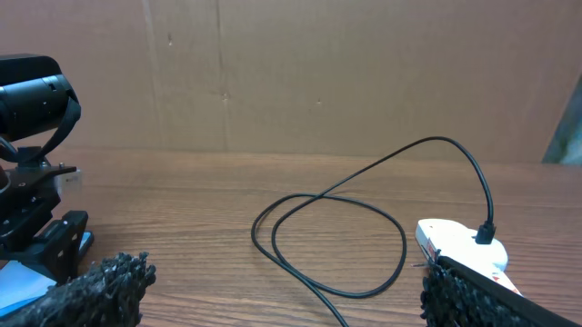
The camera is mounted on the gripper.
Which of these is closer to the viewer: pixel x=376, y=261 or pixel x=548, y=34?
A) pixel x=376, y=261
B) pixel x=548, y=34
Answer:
A) pixel x=376, y=261
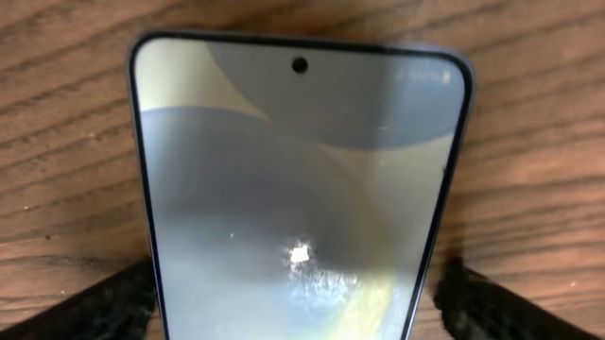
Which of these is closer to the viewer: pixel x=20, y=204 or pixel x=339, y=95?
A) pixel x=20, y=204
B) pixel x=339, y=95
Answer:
B) pixel x=339, y=95
